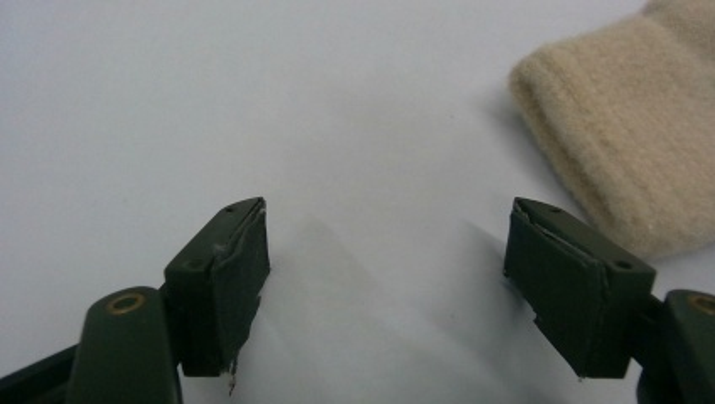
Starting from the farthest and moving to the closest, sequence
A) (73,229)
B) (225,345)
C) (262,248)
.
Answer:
(73,229) → (262,248) → (225,345)

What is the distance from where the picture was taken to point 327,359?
96mm

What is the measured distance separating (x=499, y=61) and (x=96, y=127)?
157mm

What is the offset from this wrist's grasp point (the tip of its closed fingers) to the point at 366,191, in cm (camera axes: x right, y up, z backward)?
(-0.6, 1.0, -0.7)

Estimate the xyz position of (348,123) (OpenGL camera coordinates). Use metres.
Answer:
(-0.003, 0.028, -0.133)

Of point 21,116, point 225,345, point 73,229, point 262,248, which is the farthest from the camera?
point 21,116

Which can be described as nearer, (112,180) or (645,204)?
(645,204)

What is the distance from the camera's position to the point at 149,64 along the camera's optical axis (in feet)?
0.485

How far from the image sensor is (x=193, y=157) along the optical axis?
0.126 m

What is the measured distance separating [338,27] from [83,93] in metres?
0.105

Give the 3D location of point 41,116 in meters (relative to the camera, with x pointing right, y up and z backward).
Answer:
(-0.117, 0.031, -0.135)

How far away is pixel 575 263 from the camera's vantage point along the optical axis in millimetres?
67

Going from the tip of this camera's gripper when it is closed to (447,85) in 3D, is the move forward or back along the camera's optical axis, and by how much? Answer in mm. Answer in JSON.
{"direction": "forward", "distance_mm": 31}

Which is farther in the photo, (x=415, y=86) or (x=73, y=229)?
(x=415, y=86)

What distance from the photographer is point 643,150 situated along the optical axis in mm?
103

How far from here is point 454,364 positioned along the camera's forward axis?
0.095m

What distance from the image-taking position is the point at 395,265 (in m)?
0.108

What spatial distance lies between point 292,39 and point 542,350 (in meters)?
0.145

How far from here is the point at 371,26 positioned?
0.525ft

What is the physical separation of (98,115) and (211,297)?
0.368 feet

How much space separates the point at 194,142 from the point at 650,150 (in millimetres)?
142

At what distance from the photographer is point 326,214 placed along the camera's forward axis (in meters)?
0.115

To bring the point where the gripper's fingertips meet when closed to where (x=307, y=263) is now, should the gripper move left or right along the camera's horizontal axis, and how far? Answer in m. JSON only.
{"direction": "left", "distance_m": 0.023}

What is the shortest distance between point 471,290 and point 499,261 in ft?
0.043

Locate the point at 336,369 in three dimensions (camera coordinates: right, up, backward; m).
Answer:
(-0.005, -0.043, -0.094)

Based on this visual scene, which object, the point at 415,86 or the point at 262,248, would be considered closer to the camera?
the point at 262,248

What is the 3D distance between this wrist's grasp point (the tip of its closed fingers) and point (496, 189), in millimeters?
39
